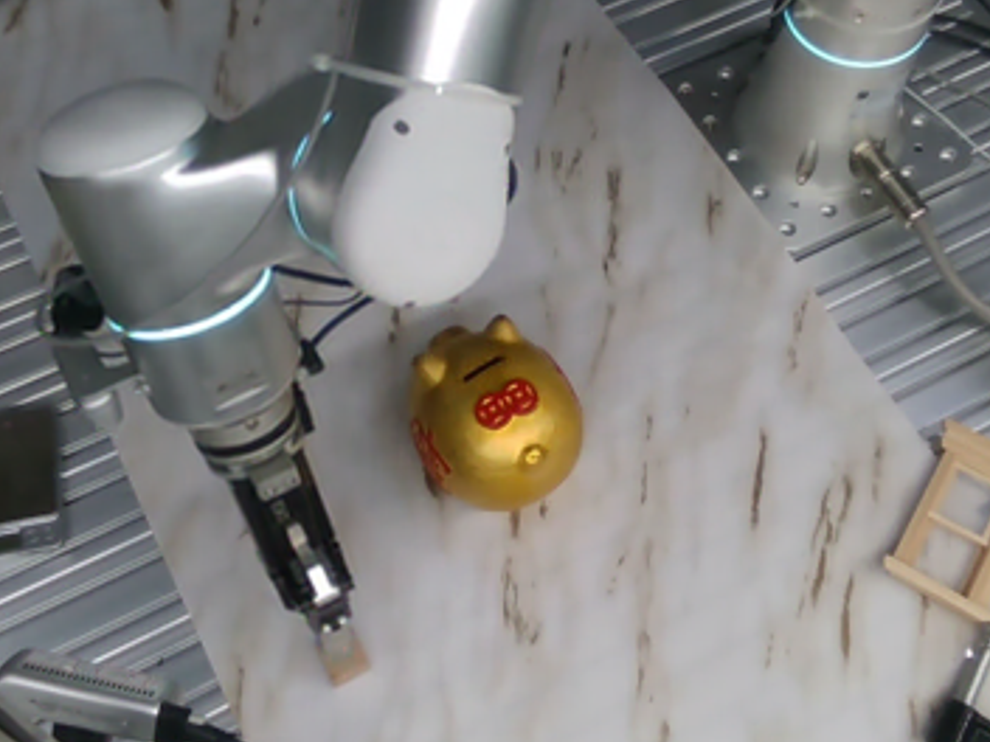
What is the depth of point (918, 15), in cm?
103.8
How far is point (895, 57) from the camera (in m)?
1.077
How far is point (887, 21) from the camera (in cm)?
103.2
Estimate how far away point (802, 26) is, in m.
1.079
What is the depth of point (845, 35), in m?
1.053
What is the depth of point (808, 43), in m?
1.084
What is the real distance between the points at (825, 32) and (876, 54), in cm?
4.7
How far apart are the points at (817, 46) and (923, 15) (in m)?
0.087
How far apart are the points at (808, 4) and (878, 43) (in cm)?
6.5
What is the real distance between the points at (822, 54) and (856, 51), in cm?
2.9
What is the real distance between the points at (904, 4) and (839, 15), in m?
0.050
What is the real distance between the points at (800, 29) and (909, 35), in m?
0.089
